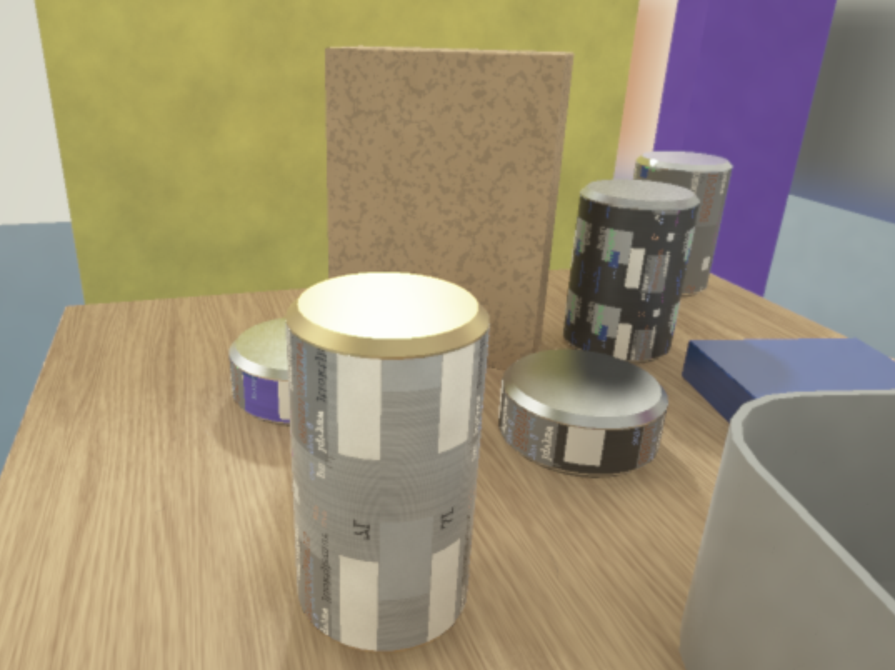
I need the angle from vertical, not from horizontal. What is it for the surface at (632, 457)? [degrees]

0

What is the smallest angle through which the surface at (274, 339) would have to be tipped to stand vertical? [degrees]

90

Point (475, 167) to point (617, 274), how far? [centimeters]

11.5

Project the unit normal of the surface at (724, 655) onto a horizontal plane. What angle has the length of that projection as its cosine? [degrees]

0

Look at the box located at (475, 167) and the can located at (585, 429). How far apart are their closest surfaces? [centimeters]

3.4

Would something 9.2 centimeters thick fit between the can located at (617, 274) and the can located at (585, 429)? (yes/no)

No

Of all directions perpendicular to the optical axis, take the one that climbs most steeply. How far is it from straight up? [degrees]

23

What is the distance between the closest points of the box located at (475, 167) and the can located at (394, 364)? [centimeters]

18.0

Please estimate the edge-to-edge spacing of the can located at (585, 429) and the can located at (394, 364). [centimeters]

8.2

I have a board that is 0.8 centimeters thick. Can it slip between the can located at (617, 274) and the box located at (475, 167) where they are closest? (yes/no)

Yes

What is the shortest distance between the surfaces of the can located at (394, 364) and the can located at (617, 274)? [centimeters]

22.3

